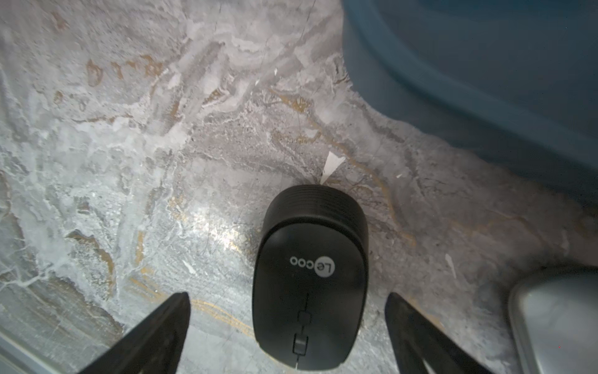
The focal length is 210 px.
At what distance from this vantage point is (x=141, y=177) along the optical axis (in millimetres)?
140

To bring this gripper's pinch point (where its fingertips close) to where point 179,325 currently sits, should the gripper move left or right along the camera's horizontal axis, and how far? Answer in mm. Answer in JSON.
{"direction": "left", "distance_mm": 46}

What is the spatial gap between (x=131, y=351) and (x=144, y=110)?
0.127 metres

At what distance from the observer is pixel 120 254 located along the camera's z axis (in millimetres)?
146

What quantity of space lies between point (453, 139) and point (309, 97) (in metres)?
0.079

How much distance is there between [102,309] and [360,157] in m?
0.205

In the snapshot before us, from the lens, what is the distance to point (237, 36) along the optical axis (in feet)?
0.411

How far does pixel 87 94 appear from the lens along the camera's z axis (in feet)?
0.467

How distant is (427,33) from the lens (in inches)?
4.16

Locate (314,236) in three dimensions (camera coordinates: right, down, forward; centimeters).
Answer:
(1.2, 2.2, 9.4)

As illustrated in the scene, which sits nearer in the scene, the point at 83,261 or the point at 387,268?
the point at 387,268

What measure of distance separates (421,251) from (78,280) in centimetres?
23.4

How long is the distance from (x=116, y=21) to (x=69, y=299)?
18.7cm

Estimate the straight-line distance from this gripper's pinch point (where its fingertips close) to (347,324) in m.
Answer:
0.032

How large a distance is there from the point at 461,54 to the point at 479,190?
6.6cm

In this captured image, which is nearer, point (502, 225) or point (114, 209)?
point (502, 225)

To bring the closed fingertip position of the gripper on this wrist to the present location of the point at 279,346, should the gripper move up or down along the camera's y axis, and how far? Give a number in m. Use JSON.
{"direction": "down", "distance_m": 0.027}

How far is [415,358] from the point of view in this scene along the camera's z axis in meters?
0.078

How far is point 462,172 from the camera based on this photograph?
11.2 cm

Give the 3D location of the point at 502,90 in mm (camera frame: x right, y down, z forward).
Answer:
(107, -43, 103)

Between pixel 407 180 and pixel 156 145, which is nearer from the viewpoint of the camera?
pixel 407 180

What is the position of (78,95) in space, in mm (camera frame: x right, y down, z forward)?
(-143, -57, 143)

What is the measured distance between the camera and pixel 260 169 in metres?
0.128

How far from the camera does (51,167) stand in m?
0.150

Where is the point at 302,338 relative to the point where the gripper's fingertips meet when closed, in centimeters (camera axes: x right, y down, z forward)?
(0.7, 2.1, 0.8)
